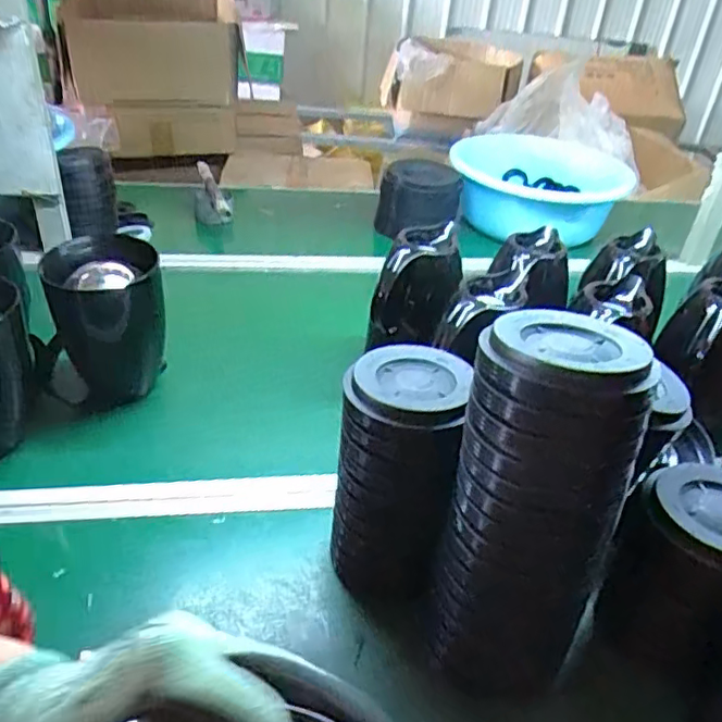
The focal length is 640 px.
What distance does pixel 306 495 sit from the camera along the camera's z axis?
718 millimetres

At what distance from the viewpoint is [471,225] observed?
1.330 meters

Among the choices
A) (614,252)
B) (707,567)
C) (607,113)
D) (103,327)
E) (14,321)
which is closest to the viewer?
(707,567)

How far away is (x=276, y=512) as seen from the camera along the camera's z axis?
0.705 m

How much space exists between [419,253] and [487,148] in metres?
0.786

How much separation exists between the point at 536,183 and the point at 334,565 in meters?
1.128

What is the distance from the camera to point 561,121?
2.010 m

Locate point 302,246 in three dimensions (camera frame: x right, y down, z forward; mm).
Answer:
(-127, -250, 1400)

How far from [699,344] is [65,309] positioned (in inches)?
29.17

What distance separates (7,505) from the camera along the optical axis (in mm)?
670

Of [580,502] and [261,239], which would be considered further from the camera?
[261,239]

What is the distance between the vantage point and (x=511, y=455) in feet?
1.505

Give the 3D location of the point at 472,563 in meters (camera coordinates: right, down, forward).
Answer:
(0.091, 0.165, 0.524)

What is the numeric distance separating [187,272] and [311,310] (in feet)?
0.722

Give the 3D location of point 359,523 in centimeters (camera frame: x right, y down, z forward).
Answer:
(-0.2, 15.6, 61.7)

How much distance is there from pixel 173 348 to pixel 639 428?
65.5 centimetres

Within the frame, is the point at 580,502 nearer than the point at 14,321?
Yes

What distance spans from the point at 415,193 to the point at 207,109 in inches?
31.25

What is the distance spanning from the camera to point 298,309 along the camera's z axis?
3.696ft

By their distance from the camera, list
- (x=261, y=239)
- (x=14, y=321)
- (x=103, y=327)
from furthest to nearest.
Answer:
(x=261, y=239) → (x=103, y=327) → (x=14, y=321)

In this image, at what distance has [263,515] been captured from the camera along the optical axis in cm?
70.0

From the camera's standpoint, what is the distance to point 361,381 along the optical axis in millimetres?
550

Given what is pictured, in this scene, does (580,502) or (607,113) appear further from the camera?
(607,113)
